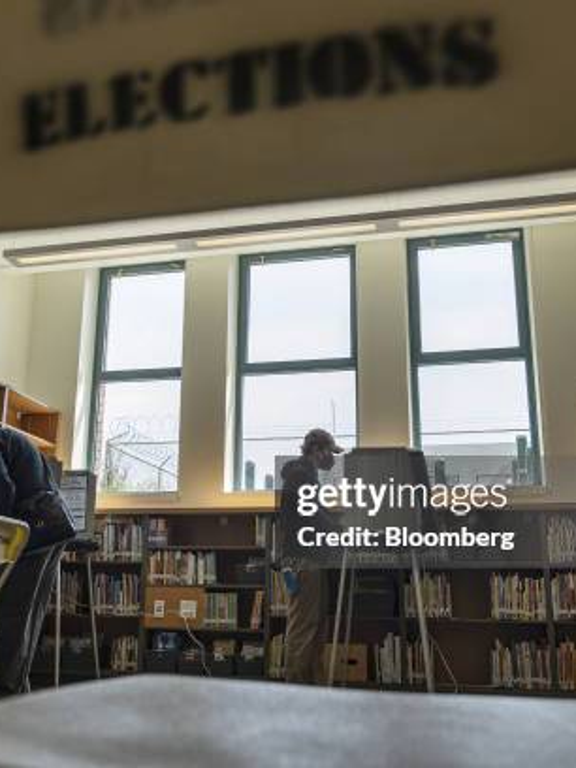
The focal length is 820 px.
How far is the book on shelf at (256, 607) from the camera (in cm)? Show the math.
Endpoints: (258, 590), (255, 630)
Actual size: about 33.1 cm
Apparent size = sqrt((258 - 255)^2 + (630 - 590)^2) = 40 px
Distance = focal length * actual size / apparent size = 820 * 33.1 / 40 = 678.5 cm
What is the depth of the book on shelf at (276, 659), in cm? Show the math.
Endpoints: (276, 635), (276, 679)
Actual size: about 34.7 cm
Apparent size = 679 - 635 = 44 px
Distance = focal length * actual size / apparent size = 820 * 34.7 / 44 = 646.7 cm
